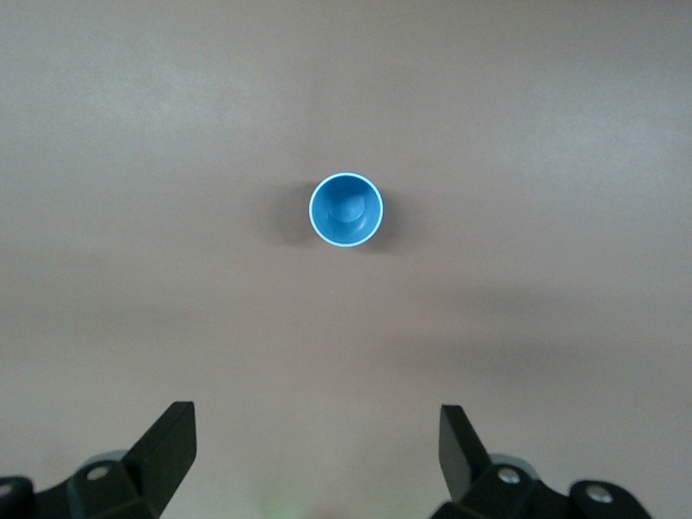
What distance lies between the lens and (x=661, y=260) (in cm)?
56.6

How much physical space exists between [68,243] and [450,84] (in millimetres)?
544

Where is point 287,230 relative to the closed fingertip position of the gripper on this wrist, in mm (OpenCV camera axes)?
(-71, -100, 394)

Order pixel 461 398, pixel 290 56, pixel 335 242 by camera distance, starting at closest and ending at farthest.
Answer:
pixel 335 242 → pixel 290 56 → pixel 461 398

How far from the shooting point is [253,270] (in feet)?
1.867

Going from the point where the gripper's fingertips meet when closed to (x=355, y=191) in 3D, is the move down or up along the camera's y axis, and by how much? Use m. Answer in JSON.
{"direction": "up", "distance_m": 0.149}

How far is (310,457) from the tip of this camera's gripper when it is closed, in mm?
525

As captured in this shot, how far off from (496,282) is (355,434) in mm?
303

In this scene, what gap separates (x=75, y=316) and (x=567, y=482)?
0.769 meters

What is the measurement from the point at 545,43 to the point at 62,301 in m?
0.721

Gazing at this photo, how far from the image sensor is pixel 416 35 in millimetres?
508

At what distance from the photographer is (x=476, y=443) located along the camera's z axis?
12.0 centimetres

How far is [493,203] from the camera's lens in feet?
1.807

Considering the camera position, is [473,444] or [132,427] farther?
[132,427]

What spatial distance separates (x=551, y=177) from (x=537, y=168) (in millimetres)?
23

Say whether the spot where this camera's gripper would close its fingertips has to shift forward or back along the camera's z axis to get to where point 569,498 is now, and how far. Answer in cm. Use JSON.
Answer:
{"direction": "back", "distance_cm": 6.4}

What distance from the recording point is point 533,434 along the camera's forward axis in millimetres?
621

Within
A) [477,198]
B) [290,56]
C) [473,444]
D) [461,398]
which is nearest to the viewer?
[473,444]

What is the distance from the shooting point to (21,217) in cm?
55.3

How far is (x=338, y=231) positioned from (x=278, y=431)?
1.059 ft

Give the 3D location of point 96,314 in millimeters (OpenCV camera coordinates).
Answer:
(-353, 74, 581)

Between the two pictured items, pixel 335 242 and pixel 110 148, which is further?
pixel 110 148

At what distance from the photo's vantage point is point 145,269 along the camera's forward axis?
0.568m

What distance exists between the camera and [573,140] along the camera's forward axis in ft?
1.750

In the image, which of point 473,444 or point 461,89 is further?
point 461,89

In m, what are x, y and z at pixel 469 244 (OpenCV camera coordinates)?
(0.163, -0.022, 0.562)

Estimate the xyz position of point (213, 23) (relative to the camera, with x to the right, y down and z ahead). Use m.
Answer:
(-0.164, -0.289, 0.504)
